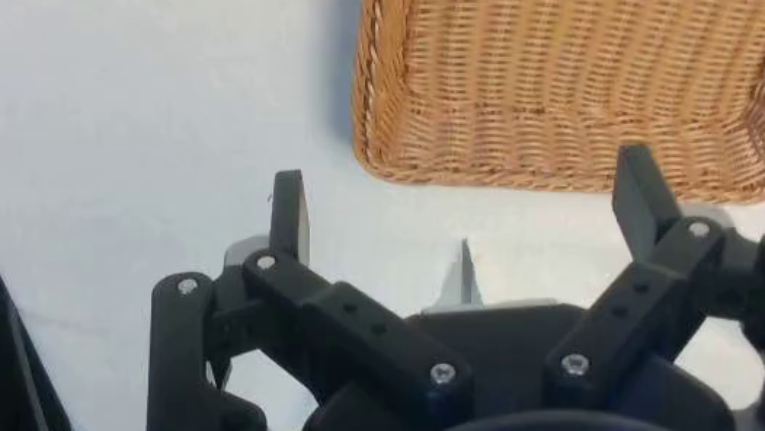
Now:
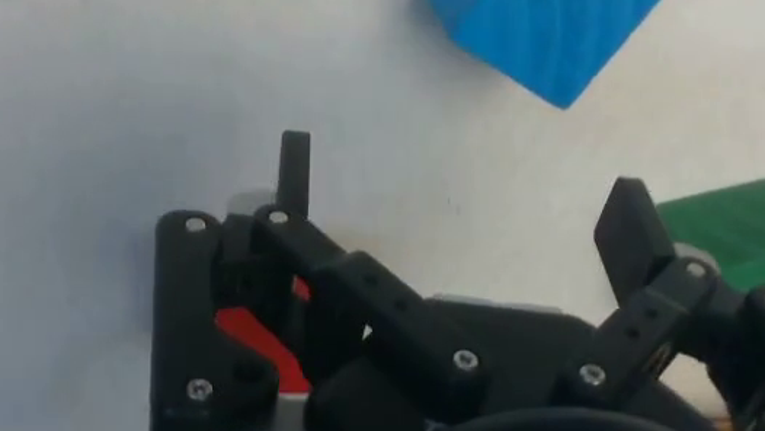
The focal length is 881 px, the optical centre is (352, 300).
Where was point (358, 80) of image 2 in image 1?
out of view
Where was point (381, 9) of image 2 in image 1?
out of view
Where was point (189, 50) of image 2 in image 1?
out of view
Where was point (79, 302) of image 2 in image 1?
out of view
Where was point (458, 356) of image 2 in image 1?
moved
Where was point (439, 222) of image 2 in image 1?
out of view
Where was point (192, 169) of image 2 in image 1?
out of view
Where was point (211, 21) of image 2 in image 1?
out of view
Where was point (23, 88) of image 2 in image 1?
out of view
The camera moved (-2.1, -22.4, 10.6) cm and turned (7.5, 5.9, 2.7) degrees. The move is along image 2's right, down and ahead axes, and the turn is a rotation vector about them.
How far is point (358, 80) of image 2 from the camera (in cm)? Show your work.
In image 1: out of view, so can't triangulate
Depth by eye: about 32.6 cm
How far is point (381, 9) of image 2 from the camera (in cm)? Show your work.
In image 1: out of view, so can't triangulate
Depth by eye: about 31.1 cm
